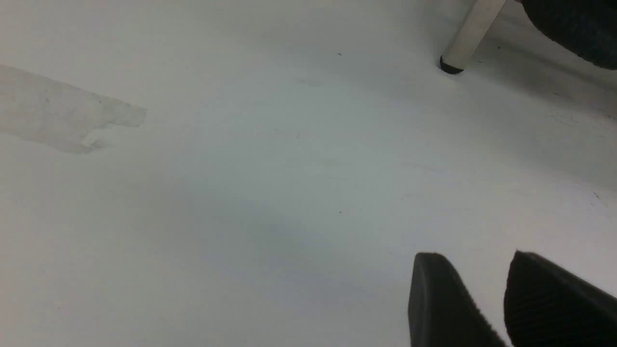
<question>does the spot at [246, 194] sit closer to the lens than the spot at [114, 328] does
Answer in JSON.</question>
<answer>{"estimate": false}</answer>
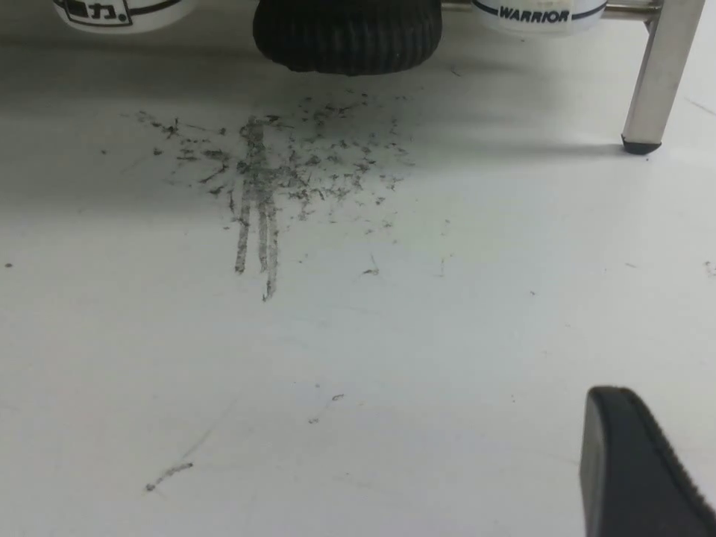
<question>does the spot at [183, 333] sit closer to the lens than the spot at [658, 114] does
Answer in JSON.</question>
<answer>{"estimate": true}</answer>
